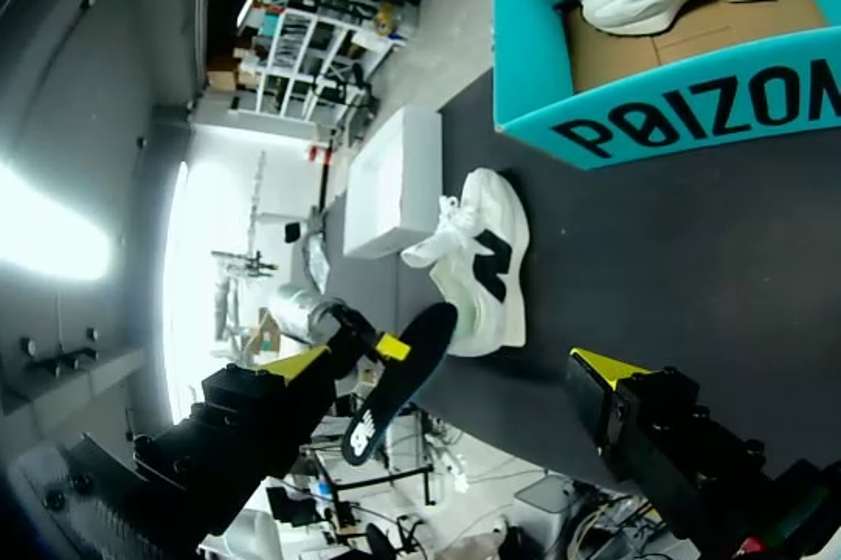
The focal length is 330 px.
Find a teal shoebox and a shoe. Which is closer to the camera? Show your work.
Teal shoebox: pixel (695, 82), depth ≈ 17.1 cm
Shoe: pixel (475, 248), depth ≈ 45.6 cm
Compare the depths: 17.1 < 45.6
Closer: teal shoebox
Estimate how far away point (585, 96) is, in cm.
23.2
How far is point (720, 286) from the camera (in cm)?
24.6
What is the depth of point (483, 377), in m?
0.53
